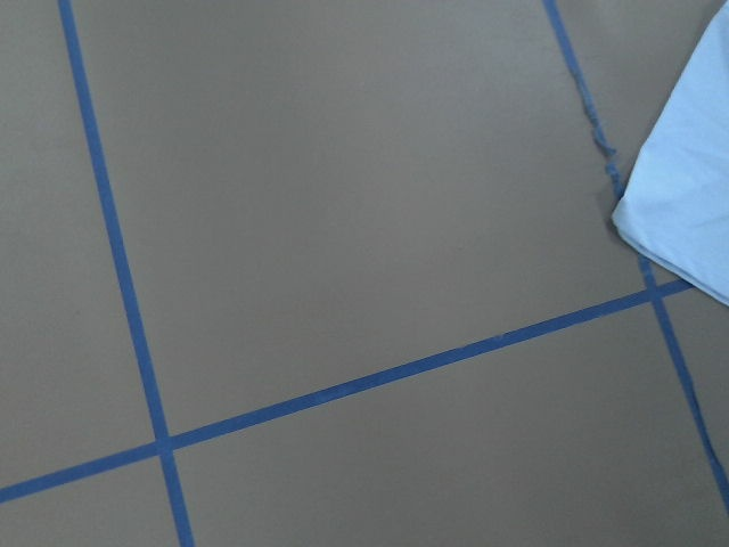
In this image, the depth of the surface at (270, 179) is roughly 16.8 in.
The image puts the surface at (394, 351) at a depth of 16.2 in.
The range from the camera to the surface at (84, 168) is 16.4 in.
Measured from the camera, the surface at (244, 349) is 15.9 in away.
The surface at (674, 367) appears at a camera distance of 16.7 in.
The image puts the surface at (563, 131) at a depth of 17.6 in.
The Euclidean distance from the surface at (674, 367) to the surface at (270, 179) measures 14.1 in.
